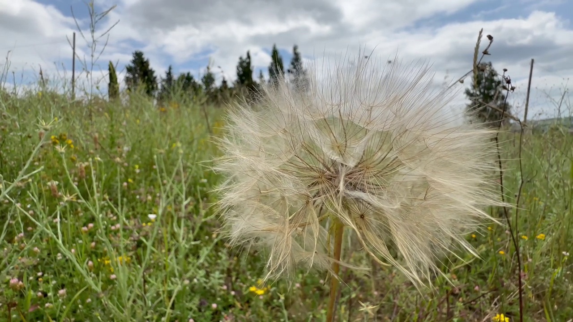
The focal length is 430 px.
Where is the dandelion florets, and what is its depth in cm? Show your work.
Position in the image: (356, 169)
Endpoints: (218, 169), (493, 165)
Size in the image = √((493 − 218)² + (169 − 165)²) = 275 px
Physical size ≈ 9.5 cm
Distance = focal length × physical size / size in the image = 430 × 9.5 / 275 = 14.9 cm
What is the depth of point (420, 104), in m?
0.146
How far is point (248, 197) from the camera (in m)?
0.153
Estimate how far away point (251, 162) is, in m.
0.151
